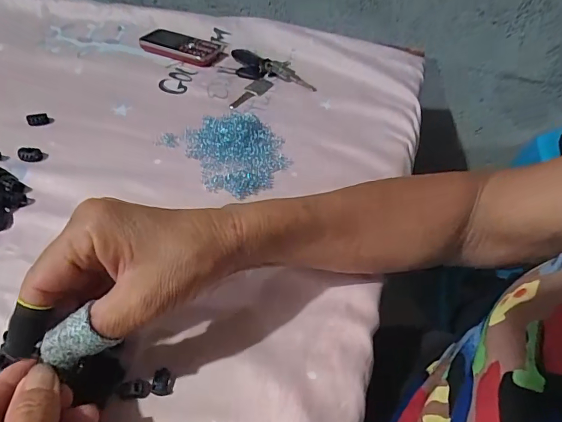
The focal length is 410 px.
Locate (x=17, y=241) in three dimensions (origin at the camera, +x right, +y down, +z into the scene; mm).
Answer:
(-219, 25, 336)

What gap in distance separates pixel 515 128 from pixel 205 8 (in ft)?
2.132

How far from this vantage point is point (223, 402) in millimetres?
253

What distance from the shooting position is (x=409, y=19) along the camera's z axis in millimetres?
715

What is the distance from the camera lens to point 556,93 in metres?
0.672

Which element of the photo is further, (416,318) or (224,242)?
(416,318)

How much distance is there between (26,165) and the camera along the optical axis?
1.312ft

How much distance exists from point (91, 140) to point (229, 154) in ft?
0.523

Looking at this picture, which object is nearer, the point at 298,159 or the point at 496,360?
the point at 496,360

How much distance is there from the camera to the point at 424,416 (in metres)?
0.251

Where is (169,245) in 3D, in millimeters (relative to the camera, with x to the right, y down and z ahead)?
(-61, 19, 222)

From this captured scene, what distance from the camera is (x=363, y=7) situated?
0.721m

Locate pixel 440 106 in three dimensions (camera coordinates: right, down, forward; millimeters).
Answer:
(289, -191, 759)

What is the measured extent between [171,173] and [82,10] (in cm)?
44.4

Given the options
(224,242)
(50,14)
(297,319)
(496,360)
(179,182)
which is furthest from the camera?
(50,14)

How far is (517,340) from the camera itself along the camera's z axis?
0.200 meters

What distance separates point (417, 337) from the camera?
41.4 cm

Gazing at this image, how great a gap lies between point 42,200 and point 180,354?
209mm

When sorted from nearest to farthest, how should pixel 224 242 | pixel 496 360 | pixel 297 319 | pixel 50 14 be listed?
pixel 496 360
pixel 224 242
pixel 297 319
pixel 50 14

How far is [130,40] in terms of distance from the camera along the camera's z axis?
60.9 cm

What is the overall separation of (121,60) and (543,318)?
56.3cm

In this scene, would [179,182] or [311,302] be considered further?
[179,182]

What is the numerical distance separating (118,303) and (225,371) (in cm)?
9.0
